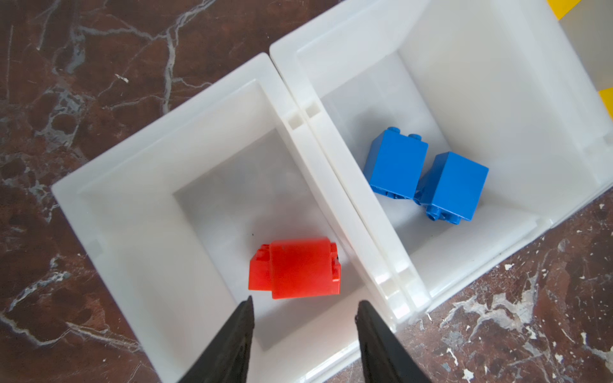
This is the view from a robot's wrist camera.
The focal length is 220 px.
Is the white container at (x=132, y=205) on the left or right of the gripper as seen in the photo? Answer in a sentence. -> To reach the white container at (x=132, y=205), the hand has to go left.
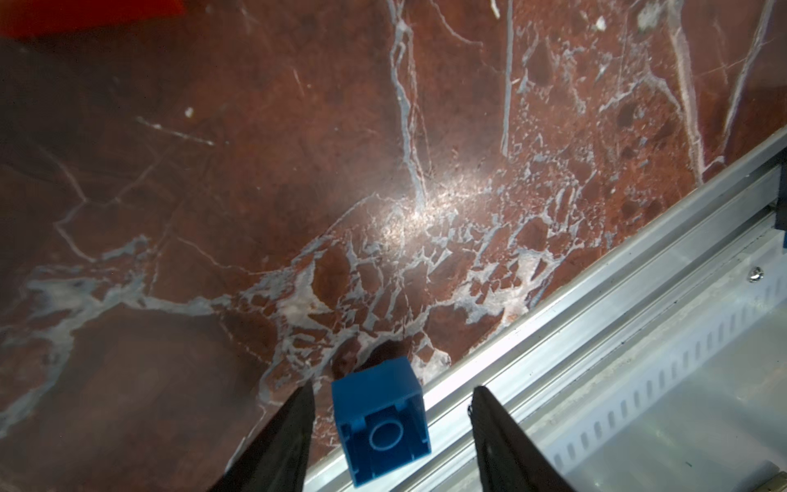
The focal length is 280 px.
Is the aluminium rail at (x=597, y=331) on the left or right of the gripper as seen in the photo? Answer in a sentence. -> To reach the aluminium rail at (x=597, y=331), the hand has to go right.
